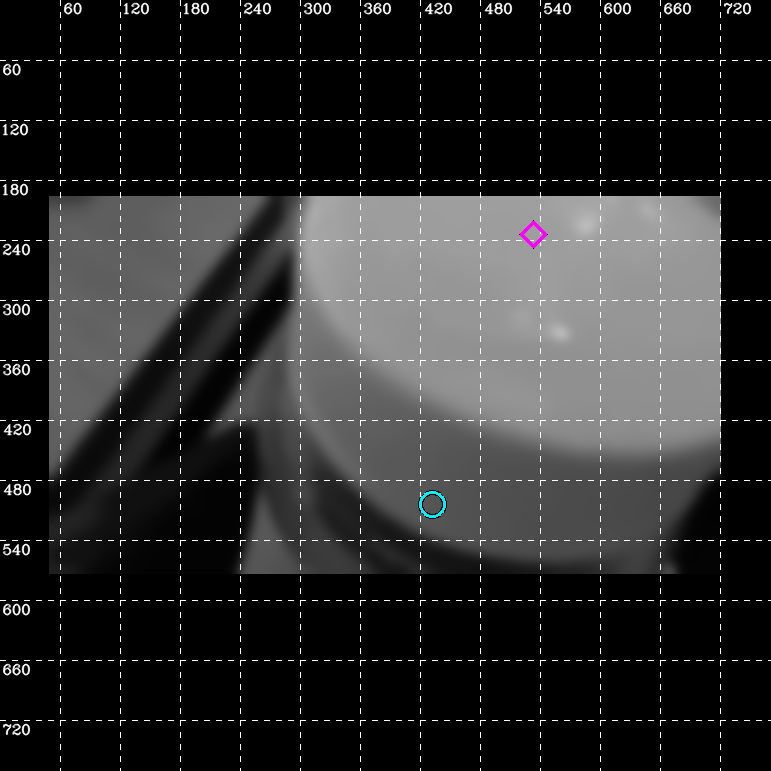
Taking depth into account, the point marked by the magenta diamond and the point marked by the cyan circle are 33 mm apart.
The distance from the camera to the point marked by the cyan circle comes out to 63 mm.
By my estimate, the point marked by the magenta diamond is 68 mm from the camera.
